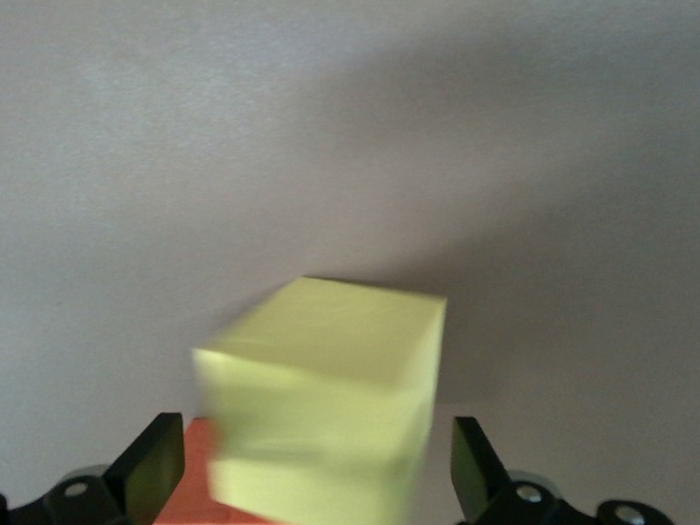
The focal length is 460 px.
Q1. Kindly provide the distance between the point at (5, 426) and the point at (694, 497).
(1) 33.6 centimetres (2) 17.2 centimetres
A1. (1) 33.6 centimetres

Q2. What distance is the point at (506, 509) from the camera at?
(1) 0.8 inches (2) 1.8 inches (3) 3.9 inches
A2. (3) 3.9 inches

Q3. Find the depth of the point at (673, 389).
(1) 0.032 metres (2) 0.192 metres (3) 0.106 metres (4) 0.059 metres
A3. (2) 0.192 metres

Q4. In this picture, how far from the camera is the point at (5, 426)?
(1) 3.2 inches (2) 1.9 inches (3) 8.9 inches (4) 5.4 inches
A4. (3) 8.9 inches

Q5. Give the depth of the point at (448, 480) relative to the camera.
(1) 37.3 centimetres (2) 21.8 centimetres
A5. (2) 21.8 centimetres

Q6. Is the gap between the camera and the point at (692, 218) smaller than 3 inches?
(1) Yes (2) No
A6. (2) No

